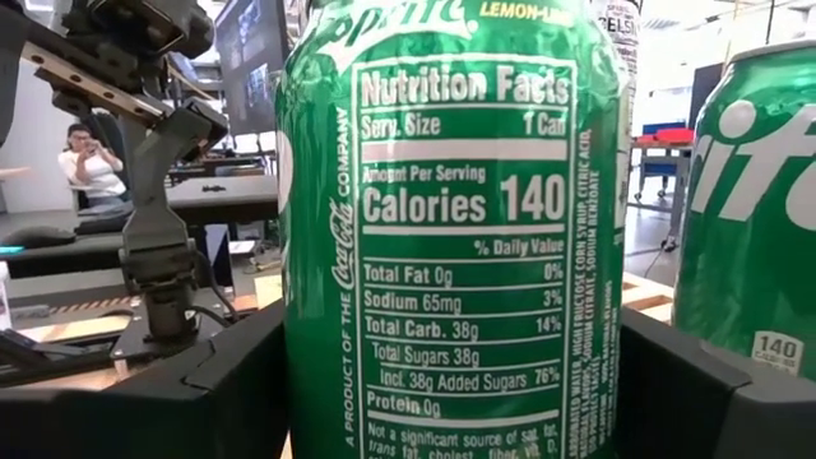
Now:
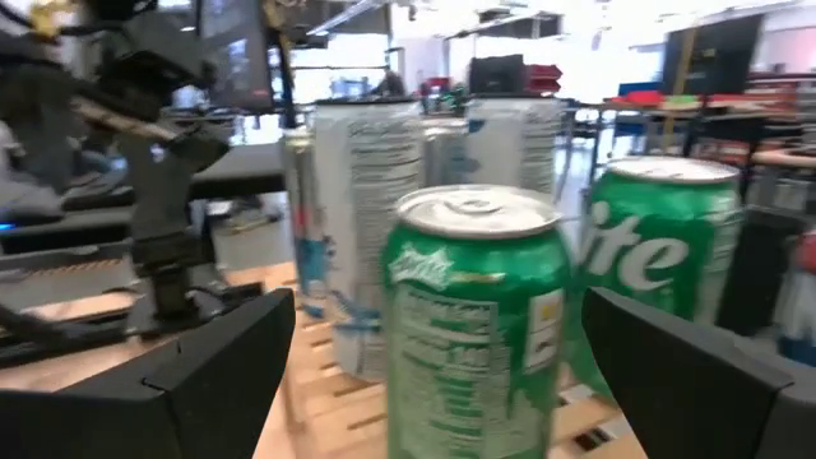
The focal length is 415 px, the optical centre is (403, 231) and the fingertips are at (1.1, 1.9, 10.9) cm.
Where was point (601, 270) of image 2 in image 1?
[743, 211]
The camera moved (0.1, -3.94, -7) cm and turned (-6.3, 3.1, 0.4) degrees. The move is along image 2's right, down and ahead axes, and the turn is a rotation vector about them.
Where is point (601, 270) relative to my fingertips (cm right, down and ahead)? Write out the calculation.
Match in image 1: (743, 211)
Lens distortion: small
Corrected for the turn = (743, 211) rotated by (6.3, -3.1, -0.4) degrees = (710, 164)
Shift in x = 710 - 601 = 109 px
Pixels from centre = 710 - 403 = 307 px
Depth = (focal length * move right - pixels from centre * move ahead) / shift = (415 * 0.1 - 307 * (-7)) / 109 = (41.5 - (-2149)) / 109 = 2190.5 / 109 = 20.1 cm
Right of the camera = (x - centre x) * depth / focal length = (601 - 403) * 20.1 / 415 = 9.6 cm
Down from the camera = (y - centre y) * depth / focal length = (270 - 231) * 20.1 / 415 = 1.9 cm
From the fingertips = (right, down, depth) - fingertips = (9.6, 1.9, 20.1) - (1.1, 1.9, 10.9) = (8.5, 0.0, 9.2) cm
Is that point where the fingertips would close? no
